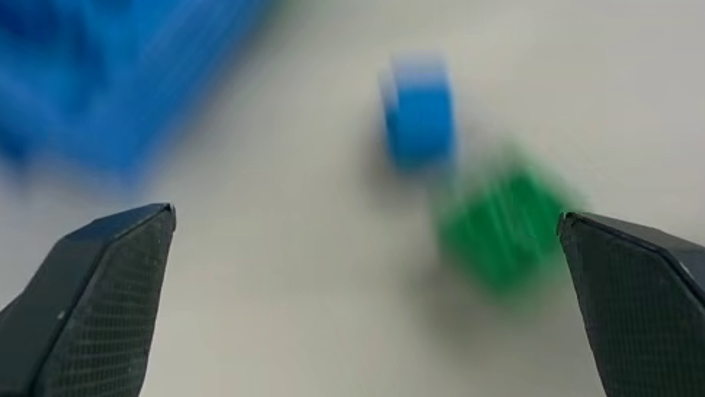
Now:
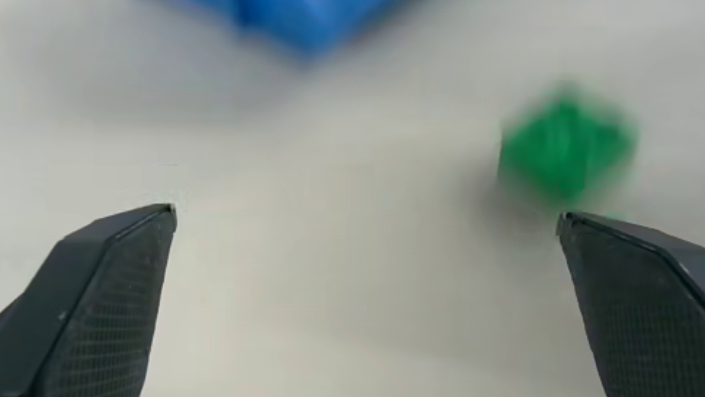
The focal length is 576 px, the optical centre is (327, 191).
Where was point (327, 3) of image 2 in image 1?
[120, 123]
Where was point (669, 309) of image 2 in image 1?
on the gripper
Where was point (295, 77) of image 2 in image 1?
hidden
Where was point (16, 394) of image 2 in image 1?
on the gripper
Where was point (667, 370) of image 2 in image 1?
on the gripper
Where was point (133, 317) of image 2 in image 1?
on the gripper
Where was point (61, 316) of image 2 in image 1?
on the gripper
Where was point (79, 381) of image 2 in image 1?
on the gripper
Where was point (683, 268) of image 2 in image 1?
on the gripper
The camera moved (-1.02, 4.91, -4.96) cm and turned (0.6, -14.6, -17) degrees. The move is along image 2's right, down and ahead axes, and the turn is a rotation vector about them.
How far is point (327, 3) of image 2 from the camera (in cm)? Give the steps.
Match in image 1: (120, 123)
Lens distortion: small
Corrected for the turn = (120, 123) rotated by (-0.6, 14.6, 17) degrees = (299, 99)
Parallax in y = 99 - 3 = 96 px
Pixels from centre = 99 - 191 = -92 px
Depth = (focal length × move down - pixels from centre × move ahead) / parallax = (576 × 4.91 - (-92) × (-4.96)) / 96 = (2828.16 - 456.32) / 96 = 2371.84 / 96 = 24.7 cm
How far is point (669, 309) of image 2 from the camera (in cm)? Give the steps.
Match in image 1: it moves with the camera, so can't triangulate
Estimated depth ≈ 7.1 cm
